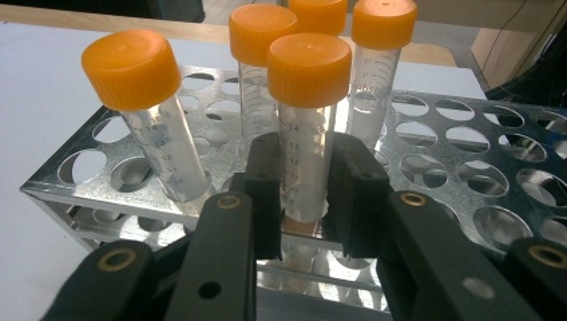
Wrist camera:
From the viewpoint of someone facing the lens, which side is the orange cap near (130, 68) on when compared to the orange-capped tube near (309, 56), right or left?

right

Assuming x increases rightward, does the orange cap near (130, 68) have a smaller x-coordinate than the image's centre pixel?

yes

